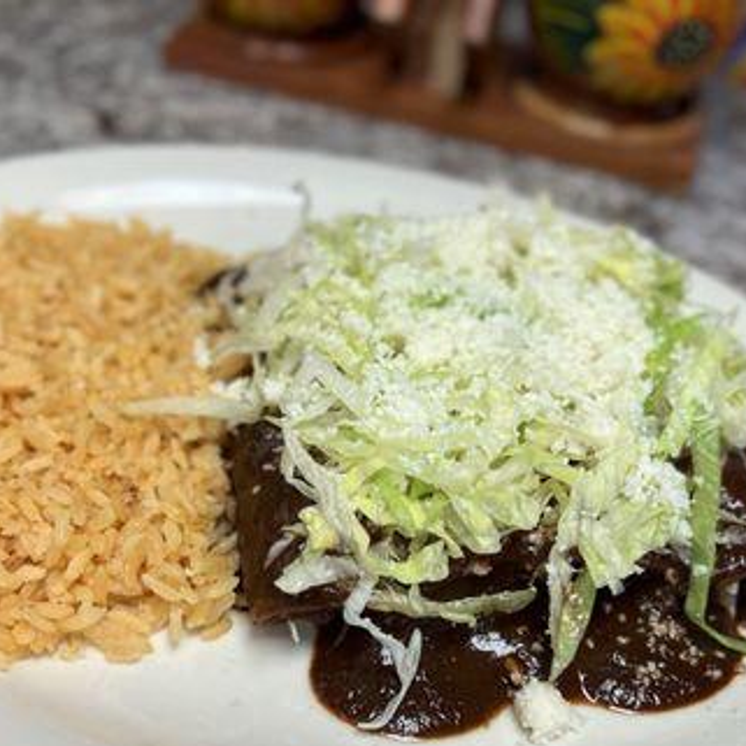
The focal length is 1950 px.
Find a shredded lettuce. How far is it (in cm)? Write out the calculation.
Position in the image: (491, 405)
Opposite edges: (138, 405), (742, 442)
Size in the image = √((742 - 138)² + (442 - 405)²) = 605 px
Real size ≈ 13.4 cm
Depth = focal length · real size / size in the image = 1950 · 13.4 / 605 = 43.2 cm
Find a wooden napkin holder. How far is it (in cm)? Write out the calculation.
Position in the image: (468, 117)
Opposite edges: (170, 42), (696, 154)
Size in the image = √((696 - 170)² + (154 - 42)²) = 538 px
Real size ≈ 18.2 cm
Depth = focal length · real size / size in the image = 1950 · 18.2 / 538 = 66.0 cm
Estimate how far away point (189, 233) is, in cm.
54.1
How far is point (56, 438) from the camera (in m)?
0.430
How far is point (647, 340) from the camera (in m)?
0.449
